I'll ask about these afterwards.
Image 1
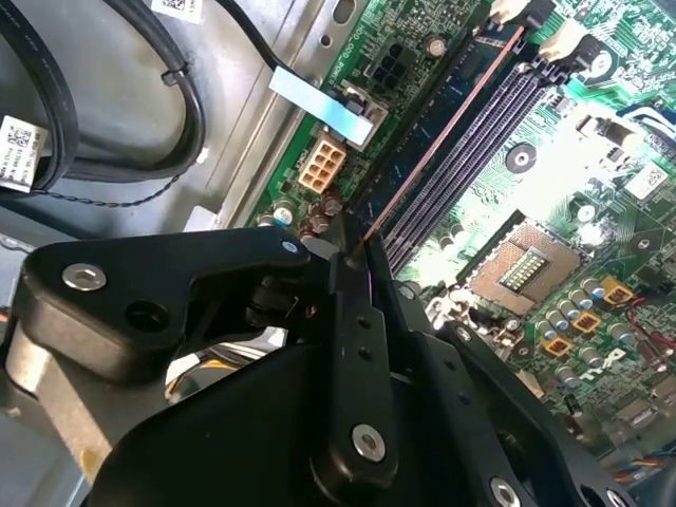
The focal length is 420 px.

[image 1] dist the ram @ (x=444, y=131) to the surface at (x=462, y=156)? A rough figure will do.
Somewhere around 3 cm.

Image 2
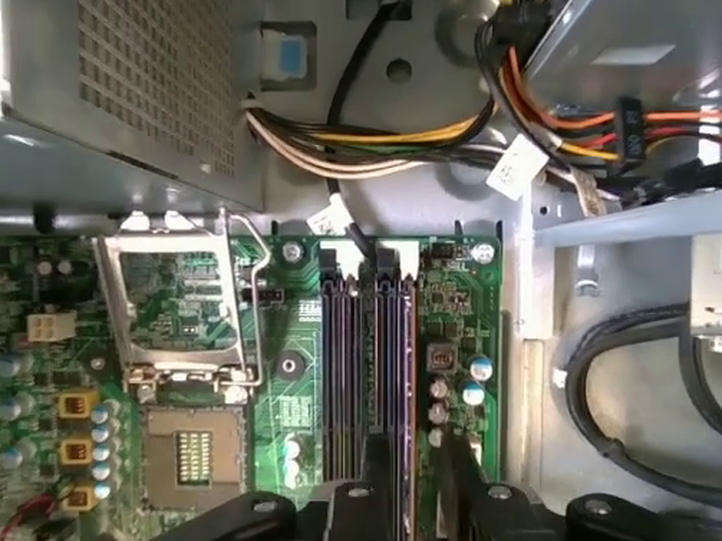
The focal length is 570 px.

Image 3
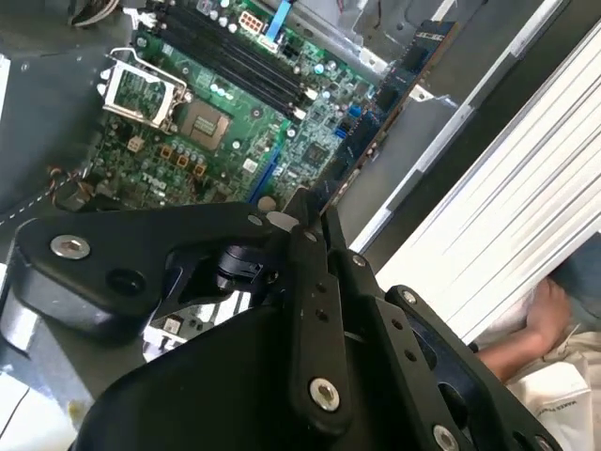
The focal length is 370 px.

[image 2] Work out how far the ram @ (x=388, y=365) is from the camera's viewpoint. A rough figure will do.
Roughly 21 cm from the viewpoint.

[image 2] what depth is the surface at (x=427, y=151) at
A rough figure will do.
Around 21 cm.

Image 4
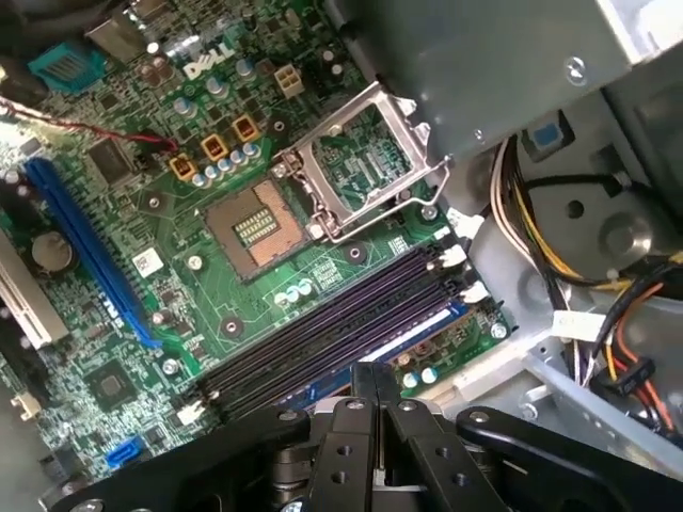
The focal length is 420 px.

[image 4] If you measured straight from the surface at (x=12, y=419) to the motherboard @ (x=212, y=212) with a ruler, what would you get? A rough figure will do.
About 15 cm apart.

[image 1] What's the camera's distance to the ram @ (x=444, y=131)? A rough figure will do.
It's roughly 13 cm from the lens.

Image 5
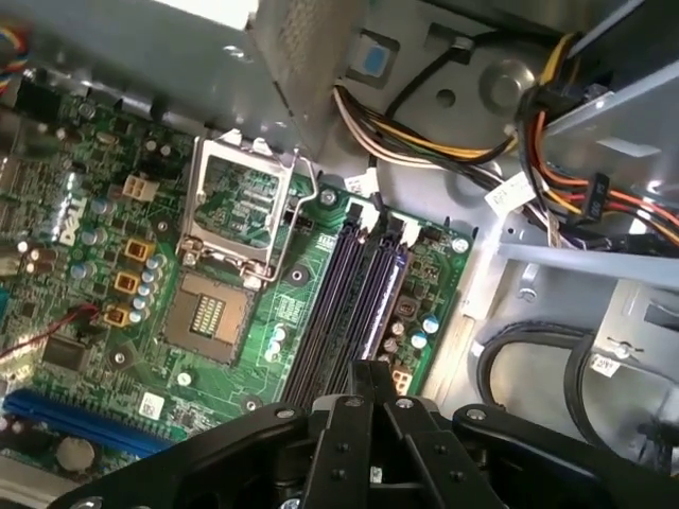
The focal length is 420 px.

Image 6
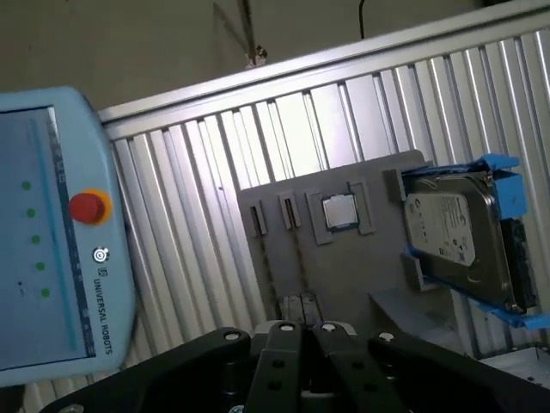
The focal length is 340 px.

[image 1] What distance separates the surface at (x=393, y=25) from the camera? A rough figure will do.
Somewhere near 14 cm.

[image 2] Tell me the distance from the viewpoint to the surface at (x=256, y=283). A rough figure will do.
20 cm from the camera.

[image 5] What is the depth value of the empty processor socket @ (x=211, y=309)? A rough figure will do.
That's 22 cm.

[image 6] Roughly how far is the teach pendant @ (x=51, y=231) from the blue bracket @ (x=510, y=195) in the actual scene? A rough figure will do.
Somewhere around 40 cm.

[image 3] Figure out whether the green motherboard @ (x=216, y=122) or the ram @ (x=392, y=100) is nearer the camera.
The ram is nearer the lens.

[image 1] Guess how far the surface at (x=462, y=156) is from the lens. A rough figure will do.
Looks like 15 cm.

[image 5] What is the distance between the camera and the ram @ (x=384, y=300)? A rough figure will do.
I'd estimate 20 cm.

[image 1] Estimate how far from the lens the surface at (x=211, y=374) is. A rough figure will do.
I'd say 23 cm.

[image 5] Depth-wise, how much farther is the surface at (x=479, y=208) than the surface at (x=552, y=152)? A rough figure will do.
4 cm more distance.

